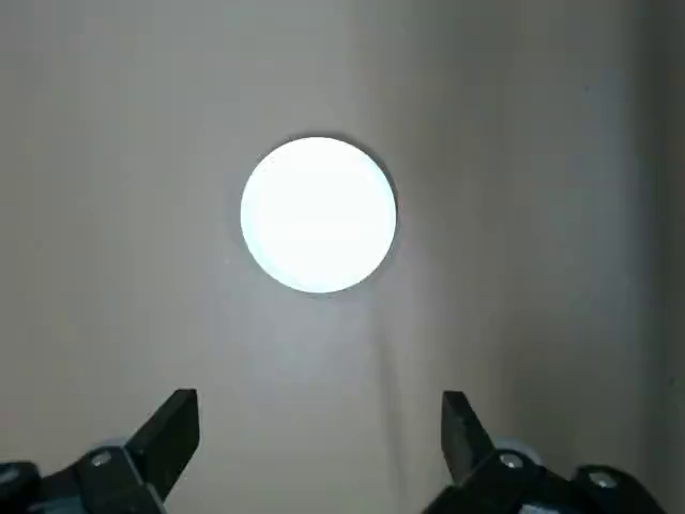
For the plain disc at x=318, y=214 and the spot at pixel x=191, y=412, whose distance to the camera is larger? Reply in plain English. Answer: The plain disc at x=318, y=214 is deeper.
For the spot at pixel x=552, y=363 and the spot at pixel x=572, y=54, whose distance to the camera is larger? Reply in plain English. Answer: The spot at pixel x=552, y=363 is deeper.
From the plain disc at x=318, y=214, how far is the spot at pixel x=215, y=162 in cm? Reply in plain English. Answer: Roughly 13.9 cm.
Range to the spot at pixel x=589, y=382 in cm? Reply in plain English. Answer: Close to 54.1 cm.
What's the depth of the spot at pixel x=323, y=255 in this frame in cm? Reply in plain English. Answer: Somewhere near 51.2 cm.
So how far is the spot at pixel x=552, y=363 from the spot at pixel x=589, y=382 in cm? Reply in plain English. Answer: Somewhere around 5.7 cm.
